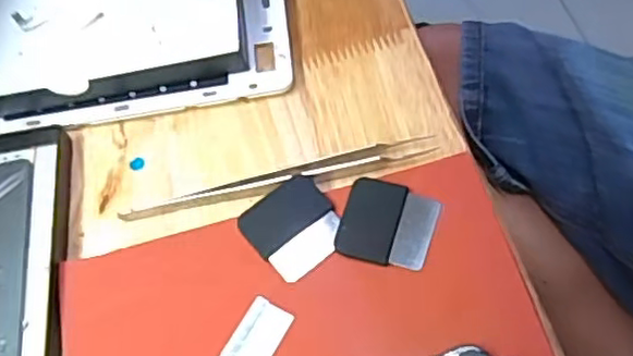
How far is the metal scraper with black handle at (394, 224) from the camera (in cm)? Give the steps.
Edges: (343, 211), (432, 239)
Physical span parallel to the image plane: about 4.2 cm
Apparent span = sqrt((432 - 343)^2 + (239 - 211)^2) = 93 px
Focal length: about 690 px
Depth = focal length * physical span / apparent span = 690 * 4.2 / 93 = 31.2 cm
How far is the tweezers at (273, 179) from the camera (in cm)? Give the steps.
Edges: (124, 219), (436, 143)
Physical span parallel to the image plane: about 15.4 cm
Apparent span = sqrt((436 - 124)^2 + (219 - 143)^2) = 321 px
Depth = focal length * physical span / apparent span = 690 * 15.4 / 321 = 33.1 cm
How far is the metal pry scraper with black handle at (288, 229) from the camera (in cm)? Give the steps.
Edges: (259, 256), (330, 200)
Physical span parallel to the image plane: about 4.1 cm
Apparent span = sqrt((330 - 259)^2 + (256 - 200)^2) = 90 px
Depth = focal length * physical span / apparent span = 690 * 4.1 / 90 = 31.4 cm
